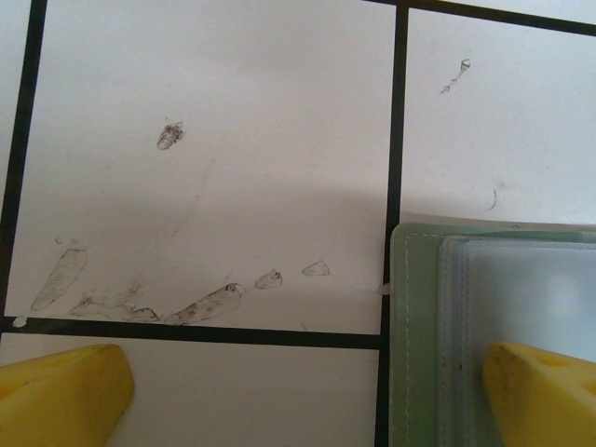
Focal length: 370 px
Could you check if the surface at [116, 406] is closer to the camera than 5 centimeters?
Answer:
no
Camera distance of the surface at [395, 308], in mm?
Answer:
The depth is 99 millimeters.
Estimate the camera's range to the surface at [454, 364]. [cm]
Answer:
That's 9.6 centimeters.
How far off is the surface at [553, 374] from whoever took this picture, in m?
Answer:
The camera is 0.073 meters from the surface at [553, 374].
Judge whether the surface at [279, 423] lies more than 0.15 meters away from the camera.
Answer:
no
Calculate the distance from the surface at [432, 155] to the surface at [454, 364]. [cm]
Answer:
It comes to 5.8 centimeters.
